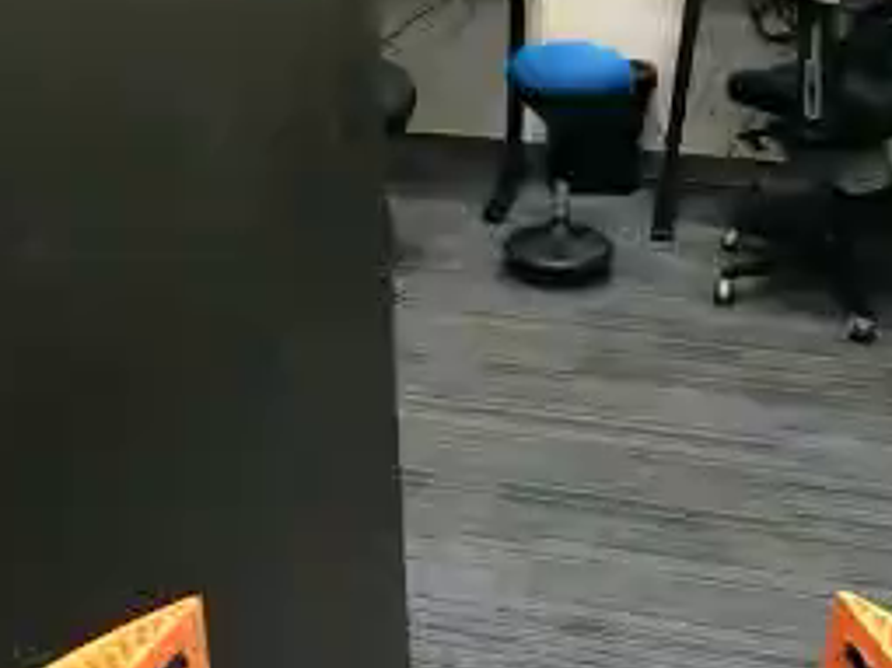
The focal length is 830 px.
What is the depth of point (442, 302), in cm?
226.4
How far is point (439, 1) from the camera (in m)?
2.91
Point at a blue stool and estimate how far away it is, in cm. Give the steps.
Position in the image: (589, 96)
Endpoints: (578, 285), (583, 44)
Span in pixels = sqrt((583 - 578)^2 + (285 - 44)^2) = 241 px
Real span: about 60.7 cm
Distance = focal length * real span / span in pixels = 830 * 60.7 / 241 = 209.0 cm
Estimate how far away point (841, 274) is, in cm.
230.0
